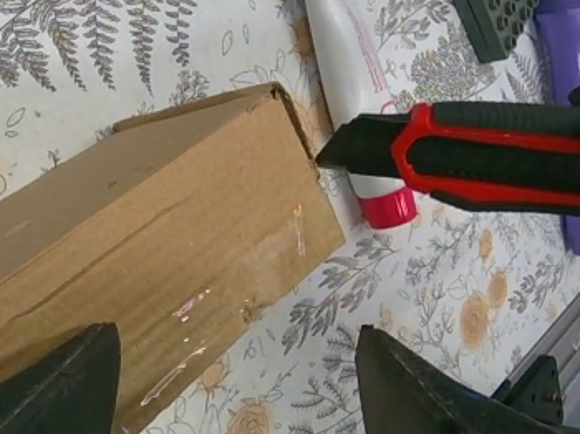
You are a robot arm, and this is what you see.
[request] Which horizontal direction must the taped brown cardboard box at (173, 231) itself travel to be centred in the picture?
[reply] right
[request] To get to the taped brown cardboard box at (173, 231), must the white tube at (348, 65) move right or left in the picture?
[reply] left
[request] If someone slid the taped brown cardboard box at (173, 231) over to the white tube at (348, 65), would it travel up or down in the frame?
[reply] up
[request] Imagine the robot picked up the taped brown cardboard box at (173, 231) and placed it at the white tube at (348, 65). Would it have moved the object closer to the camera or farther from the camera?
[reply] farther
